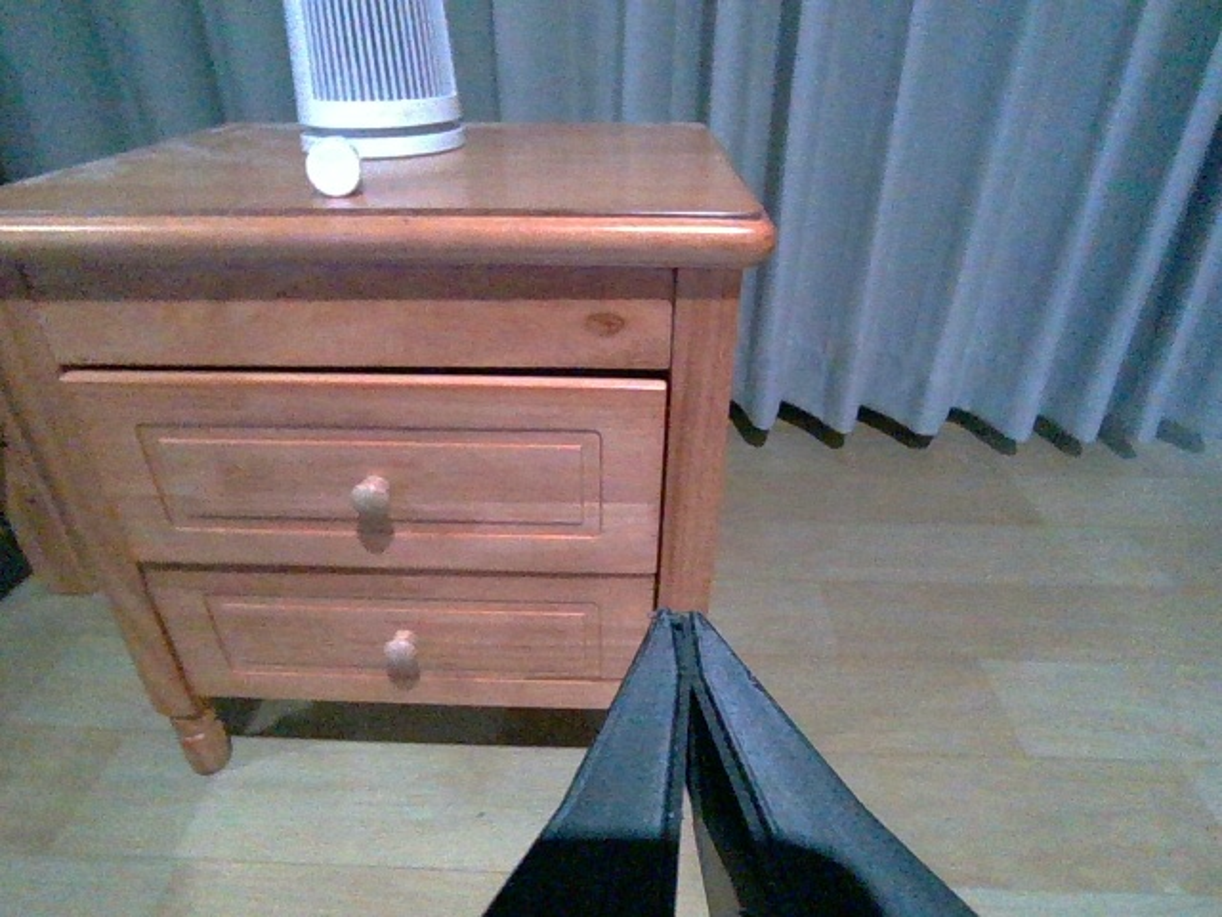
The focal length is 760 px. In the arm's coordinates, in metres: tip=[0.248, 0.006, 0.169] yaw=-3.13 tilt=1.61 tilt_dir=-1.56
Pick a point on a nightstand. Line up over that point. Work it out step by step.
Nightstand: pixel (384, 444)
Where the gripper would land: below the picture
Error right in the picture: about -0.163 m
Error up in the picture: about 0.368 m
Picture right, in the arm's axes = (cos(yaw), sin(yaw)) = (cos(-3.13), sin(-3.13)) = (-1.000, -0.012)
Picture up, in the arm's axes = (-sin(yaw), cos(yaw)) = (0.012, -1.000)
Move = error right * picture right + error up * picture up = -0.163 * (-1.000, -0.012) + 0.368 * (0.012, -1.000) = (0.167, -0.366) m
Goal = tip + move = (0.248, 0.006) + (0.167, -0.366) = (0.415, -0.360) m
Distance to move = sqrt(0.167^2 + (-0.366)^2) = 0.402 m
Lined up already (within 0.02 m)? 0.402 >= 0.02, so no
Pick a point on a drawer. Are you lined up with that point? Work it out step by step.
Drawer: pixel (503, 472)
Where the gripper would land: below the picture
Error right in the picture: about -0.088 m
Error up in the picture: about 0.366 m
Picture right, in the arm's axes = (cos(yaw), sin(yaw)) = (cos(-3.13), sin(-3.13)) = (-1.000, -0.012)
Picture up, in the arm's axes = (-sin(yaw), cos(yaw)) = (0.012, -1.000)
Move = error right * picture right + error up * picture up = -0.088 * (-1.000, -0.012) + 0.366 * (0.012, -1.000) = (0.092, -0.365) m
Goal = tip + move = (0.248, 0.006) + (0.092, -0.365) = (0.340, -0.359) m
Distance to move = sqrt(0.092^2 + (-0.365)^2) = 0.376 m
Lined up (within 0.02 m)? 0.376 >= 0.02, so no
